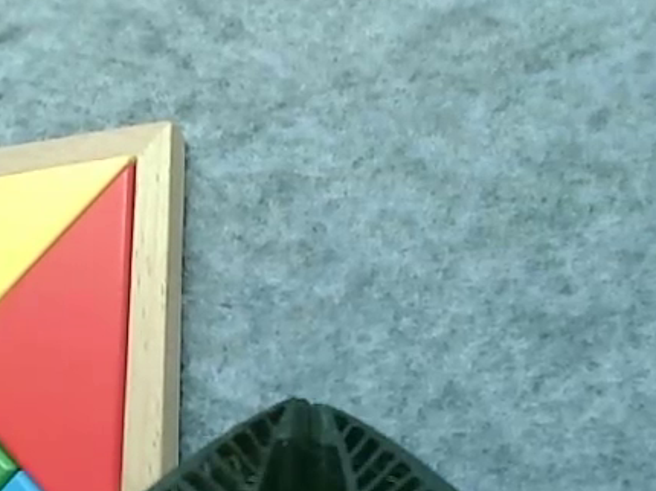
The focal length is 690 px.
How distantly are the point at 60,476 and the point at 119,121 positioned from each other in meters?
0.096

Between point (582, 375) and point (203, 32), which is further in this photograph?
point (203, 32)

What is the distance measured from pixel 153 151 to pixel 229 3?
2.11 inches

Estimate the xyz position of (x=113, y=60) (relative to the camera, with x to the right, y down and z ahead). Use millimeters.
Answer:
(-62, -53, 206)

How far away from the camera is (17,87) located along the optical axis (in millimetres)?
209

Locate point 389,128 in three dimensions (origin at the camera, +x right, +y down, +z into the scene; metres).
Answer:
(0.016, -0.030, 0.178)

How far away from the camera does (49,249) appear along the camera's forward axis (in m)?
0.176

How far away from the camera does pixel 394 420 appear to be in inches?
5.93

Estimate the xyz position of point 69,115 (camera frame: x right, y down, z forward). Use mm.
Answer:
(-73, -37, 202)

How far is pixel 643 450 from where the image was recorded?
137 millimetres

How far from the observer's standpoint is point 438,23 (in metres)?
0.186

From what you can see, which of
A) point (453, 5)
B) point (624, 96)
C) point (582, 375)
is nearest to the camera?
point (582, 375)

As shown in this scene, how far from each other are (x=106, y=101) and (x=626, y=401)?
157mm

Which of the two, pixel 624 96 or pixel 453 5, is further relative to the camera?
pixel 453 5

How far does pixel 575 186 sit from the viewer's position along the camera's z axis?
6.34 inches

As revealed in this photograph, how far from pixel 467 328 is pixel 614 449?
3.9 centimetres

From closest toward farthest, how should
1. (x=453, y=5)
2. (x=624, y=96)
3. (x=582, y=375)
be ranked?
(x=582, y=375) < (x=624, y=96) < (x=453, y=5)

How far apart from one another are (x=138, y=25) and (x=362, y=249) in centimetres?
10.0

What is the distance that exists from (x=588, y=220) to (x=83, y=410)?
0.407ft

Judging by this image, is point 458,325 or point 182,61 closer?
point 458,325

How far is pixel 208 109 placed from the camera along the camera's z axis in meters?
0.192

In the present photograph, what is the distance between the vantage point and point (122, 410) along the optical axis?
0.157 metres

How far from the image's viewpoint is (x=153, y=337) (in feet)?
0.531
